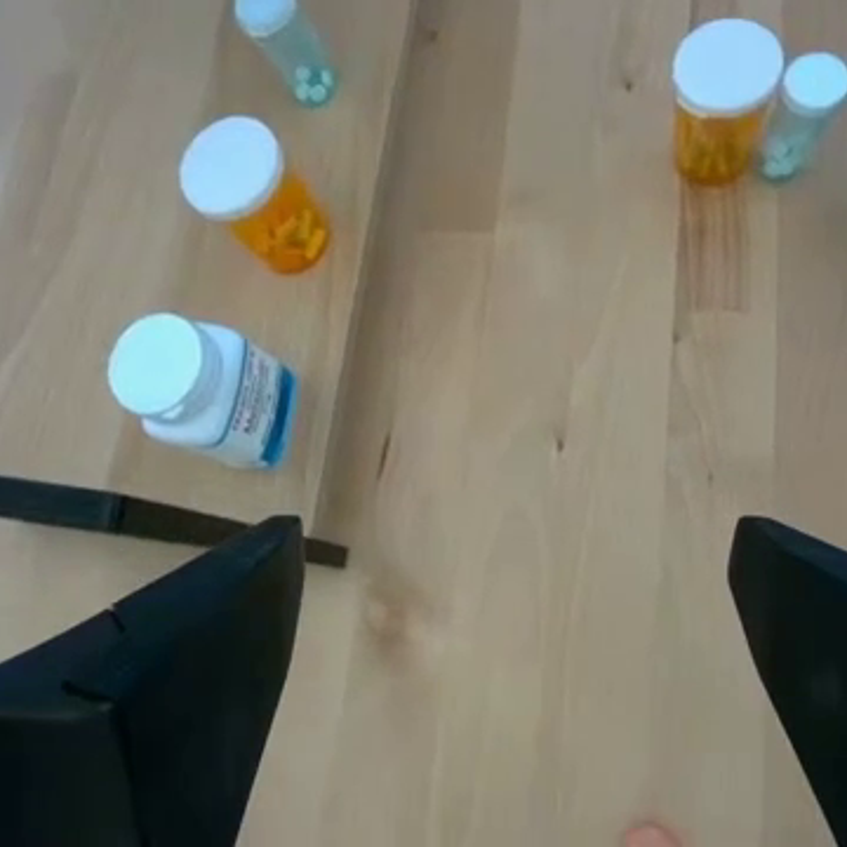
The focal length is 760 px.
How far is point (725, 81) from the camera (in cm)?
32.2
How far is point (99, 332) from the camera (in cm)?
39.2
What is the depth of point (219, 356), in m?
0.29
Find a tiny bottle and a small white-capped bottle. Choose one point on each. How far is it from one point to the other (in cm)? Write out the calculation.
Tiny bottle: at (205, 387), depth: about 28.3 cm
Small white-capped bottle: at (817, 81), depth: about 31.6 cm
Offset in the image plane: about 27.8 cm
Depth offset = 31.6 - 28.3 = 3.3 cm
Total distance = sqrt(offset in the image plane^2 + depth offset^2) = sqrt(27.8^2 + 3.3^2) = 28.0 cm
